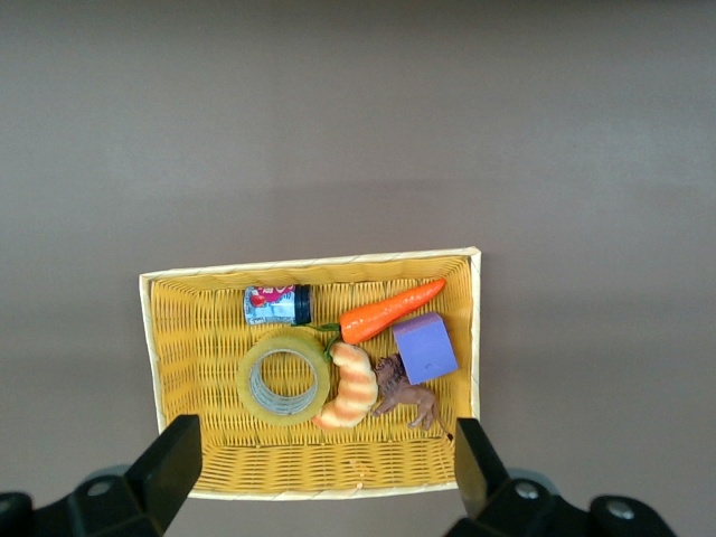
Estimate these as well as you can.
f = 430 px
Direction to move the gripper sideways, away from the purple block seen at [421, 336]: left.
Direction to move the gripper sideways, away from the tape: right.
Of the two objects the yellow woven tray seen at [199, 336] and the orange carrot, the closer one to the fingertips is the orange carrot.
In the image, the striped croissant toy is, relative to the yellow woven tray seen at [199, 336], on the right.
